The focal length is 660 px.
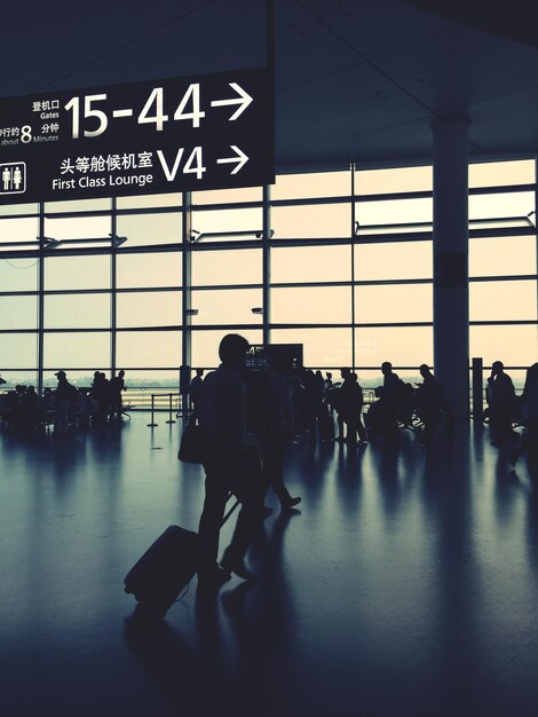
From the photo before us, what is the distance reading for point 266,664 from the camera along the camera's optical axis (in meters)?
3.00

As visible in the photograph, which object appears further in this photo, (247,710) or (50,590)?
(50,590)

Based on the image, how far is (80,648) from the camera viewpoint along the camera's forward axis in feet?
10.5

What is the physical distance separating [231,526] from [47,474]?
4.00 meters

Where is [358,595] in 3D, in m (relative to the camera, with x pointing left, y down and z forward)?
(-0.54, 1.42, 3.96)

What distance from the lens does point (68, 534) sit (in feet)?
18.1

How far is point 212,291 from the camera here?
68.2ft

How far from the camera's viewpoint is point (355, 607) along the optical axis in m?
3.75

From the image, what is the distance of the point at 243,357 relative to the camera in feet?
14.3

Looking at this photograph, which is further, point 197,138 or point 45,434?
point 45,434

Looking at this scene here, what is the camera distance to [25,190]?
234 inches

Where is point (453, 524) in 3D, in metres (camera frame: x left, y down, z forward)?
(-1.63, 1.46, 5.84)

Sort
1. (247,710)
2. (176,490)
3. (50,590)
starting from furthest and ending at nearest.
(176,490) → (50,590) → (247,710)

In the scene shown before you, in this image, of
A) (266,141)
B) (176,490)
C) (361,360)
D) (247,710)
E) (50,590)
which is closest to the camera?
(247,710)

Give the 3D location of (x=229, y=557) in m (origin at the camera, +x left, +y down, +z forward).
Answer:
(0.26, 1.30, 4.32)

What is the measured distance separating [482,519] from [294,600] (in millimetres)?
2797

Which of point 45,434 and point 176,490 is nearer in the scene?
point 176,490

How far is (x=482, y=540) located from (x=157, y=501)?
10.9 feet

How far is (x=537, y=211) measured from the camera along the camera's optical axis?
19016 mm

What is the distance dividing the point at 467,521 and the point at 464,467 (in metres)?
3.57

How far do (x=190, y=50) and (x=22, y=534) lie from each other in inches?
435

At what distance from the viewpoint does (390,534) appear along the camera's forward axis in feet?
18.0

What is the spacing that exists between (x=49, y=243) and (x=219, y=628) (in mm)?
20144
